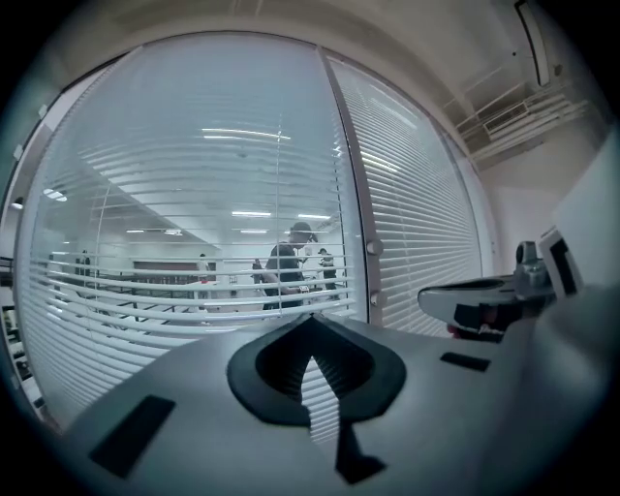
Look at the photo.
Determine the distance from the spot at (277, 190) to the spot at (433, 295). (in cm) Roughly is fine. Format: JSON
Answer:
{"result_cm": 26}
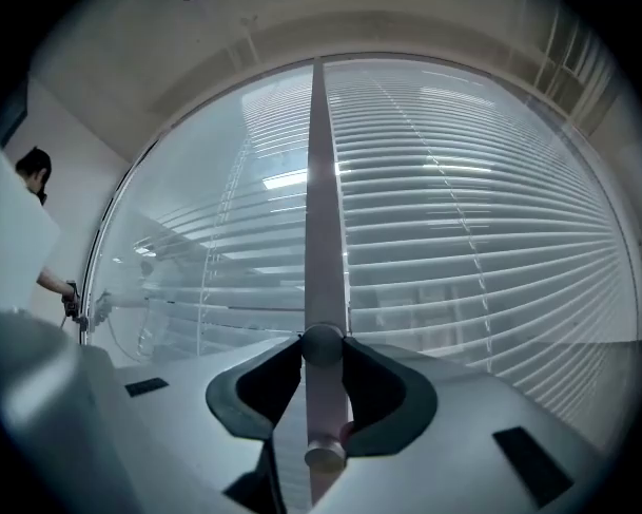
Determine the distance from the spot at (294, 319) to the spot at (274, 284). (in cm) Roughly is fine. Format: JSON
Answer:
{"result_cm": 4}
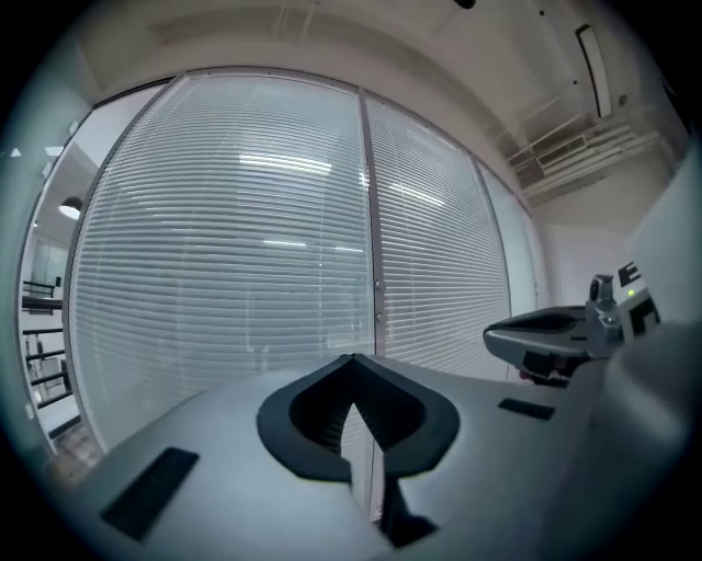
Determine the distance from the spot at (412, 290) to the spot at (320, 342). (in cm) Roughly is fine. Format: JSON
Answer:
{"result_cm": 33}
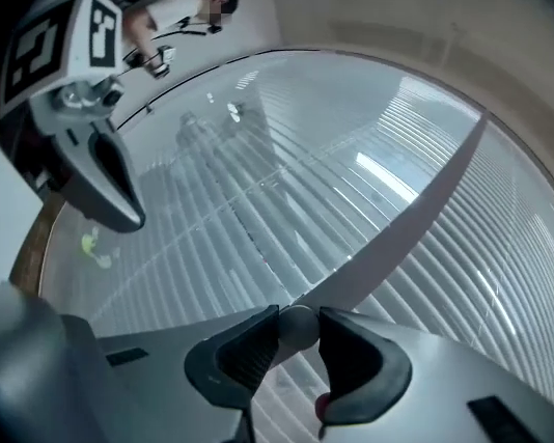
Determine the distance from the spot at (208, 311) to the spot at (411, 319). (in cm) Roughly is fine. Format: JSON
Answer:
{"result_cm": 19}
